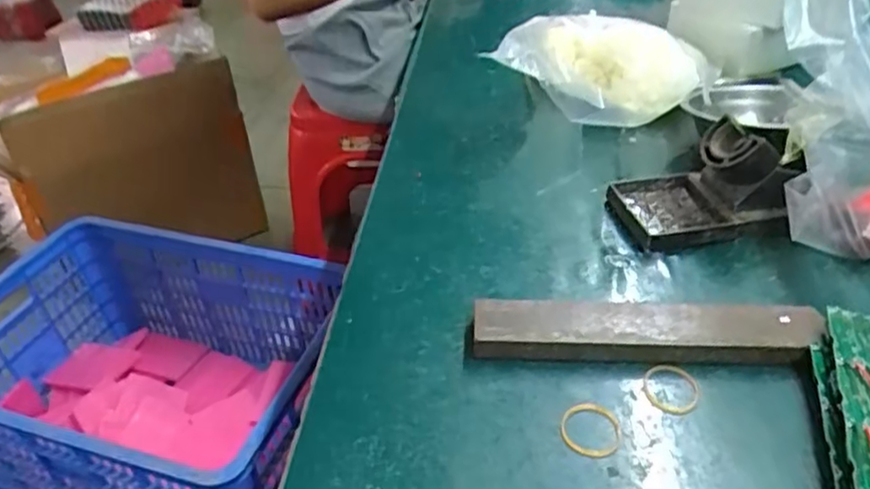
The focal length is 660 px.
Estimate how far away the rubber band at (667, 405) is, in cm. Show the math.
Endpoints: (642, 390), (700, 390)
Physical size ≈ 3.1 cm
Apparent size = 700 - 642 = 58 px
Distance = focal length · physical size / apparent size = 660 · 3.1 / 58 = 35.3 cm
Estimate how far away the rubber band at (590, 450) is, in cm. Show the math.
Endpoints: (559, 430), (621, 430)
Physical size ≈ 3.2 cm
Apparent size = 621 - 559 = 62 px
Distance = focal length · physical size / apparent size = 660 · 3.2 / 62 = 34.1 cm
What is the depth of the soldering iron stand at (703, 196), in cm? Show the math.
Endpoints: (607, 187), (783, 187)
Physical size ≈ 12.7 cm
Apparent size = 783 - 607 = 176 px
Distance = focal length · physical size / apparent size = 660 · 12.7 / 176 = 47.6 cm
